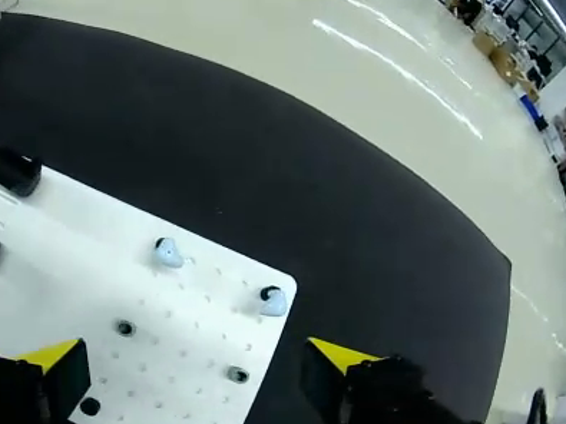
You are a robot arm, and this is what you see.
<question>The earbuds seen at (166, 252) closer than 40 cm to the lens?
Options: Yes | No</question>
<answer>Yes</answer>
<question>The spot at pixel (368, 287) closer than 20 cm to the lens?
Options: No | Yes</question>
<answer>No</answer>
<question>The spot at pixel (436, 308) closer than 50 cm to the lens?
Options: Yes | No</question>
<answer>Yes</answer>
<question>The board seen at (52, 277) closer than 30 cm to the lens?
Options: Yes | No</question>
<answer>Yes</answer>
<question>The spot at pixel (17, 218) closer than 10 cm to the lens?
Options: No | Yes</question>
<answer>No</answer>
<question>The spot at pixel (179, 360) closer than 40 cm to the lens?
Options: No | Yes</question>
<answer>Yes</answer>
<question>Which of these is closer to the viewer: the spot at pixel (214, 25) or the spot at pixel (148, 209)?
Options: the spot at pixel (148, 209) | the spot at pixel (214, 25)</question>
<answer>the spot at pixel (148, 209)</answer>
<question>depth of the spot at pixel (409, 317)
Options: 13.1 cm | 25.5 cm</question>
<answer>25.5 cm</answer>
